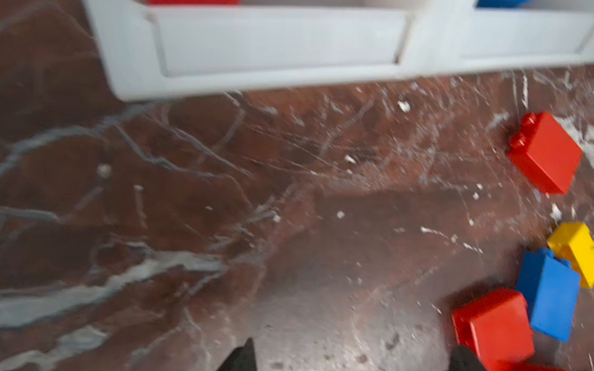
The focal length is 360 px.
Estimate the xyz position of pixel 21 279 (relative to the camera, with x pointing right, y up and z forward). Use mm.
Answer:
(-93, -30, 144)

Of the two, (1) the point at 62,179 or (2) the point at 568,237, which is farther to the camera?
(2) the point at 568,237

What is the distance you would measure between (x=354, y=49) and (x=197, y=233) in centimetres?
9.5

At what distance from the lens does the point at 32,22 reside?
5.71 inches

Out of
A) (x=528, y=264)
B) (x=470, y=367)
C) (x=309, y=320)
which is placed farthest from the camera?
(x=528, y=264)

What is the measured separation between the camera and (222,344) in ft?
0.524

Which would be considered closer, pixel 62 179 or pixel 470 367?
pixel 470 367

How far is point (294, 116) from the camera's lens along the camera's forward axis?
169 mm

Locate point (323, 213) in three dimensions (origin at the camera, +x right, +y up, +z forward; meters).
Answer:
(0.014, -0.012, 0.172)

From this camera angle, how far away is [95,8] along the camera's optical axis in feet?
0.338

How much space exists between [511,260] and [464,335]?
0.055 metres

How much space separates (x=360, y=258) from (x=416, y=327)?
0.155ft

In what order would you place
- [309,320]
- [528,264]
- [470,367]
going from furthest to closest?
[528,264]
[309,320]
[470,367]

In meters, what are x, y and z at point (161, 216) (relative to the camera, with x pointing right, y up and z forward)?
(-0.052, -0.011, 0.155)

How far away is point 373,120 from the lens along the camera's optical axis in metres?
0.179

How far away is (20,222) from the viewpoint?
0.144 metres

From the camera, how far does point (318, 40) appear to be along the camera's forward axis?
0.428ft

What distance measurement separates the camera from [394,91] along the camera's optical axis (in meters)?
0.183

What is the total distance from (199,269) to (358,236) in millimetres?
72

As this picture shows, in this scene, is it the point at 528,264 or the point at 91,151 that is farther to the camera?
the point at 528,264

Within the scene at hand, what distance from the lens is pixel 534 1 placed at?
0.201 metres

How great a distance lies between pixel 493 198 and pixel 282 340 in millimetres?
138

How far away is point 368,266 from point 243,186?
71mm
